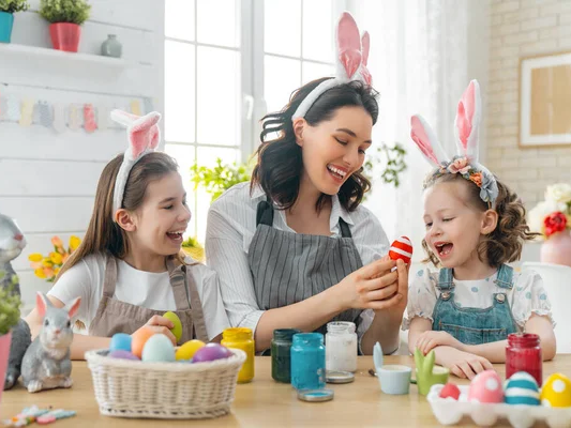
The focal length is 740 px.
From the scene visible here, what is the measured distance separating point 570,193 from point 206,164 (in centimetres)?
202

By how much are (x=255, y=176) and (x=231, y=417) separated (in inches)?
40.7

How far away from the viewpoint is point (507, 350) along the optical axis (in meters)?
1.44

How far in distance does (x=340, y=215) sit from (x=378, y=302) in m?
0.49

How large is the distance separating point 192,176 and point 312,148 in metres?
2.00

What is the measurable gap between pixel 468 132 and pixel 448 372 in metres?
0.77

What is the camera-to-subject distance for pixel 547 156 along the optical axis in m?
5.32

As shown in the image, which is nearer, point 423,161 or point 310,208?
point 310,208

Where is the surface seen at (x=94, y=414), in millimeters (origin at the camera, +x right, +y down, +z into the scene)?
(-331, 349, 1285)

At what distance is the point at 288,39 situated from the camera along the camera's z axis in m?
4.58

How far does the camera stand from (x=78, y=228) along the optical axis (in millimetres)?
3432

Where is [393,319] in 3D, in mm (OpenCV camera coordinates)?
(293, 286, 1996)

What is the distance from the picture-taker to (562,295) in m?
3.29

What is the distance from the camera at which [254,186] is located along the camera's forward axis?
2.18 metres

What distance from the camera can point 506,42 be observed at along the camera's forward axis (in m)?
5.58

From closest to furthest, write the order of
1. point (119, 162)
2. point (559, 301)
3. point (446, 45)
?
point (119, 162) → point (559, 301) → point (446, 45)

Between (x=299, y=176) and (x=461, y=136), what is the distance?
49cm

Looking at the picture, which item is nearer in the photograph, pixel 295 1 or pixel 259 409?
pixel 259 409

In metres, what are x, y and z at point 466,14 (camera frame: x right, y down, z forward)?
(1.30, -1.44, 5.31)

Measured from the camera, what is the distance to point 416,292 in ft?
6.60

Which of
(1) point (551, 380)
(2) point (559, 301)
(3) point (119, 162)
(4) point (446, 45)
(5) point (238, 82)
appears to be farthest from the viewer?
(4) point (446, 45)

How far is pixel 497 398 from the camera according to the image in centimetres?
124
